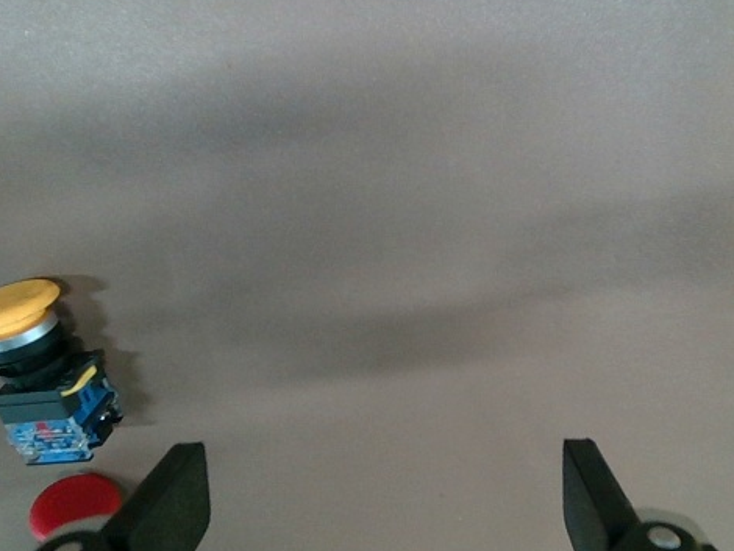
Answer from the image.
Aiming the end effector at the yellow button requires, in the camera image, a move up.
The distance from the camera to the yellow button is 24.4 cm.
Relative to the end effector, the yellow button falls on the left.
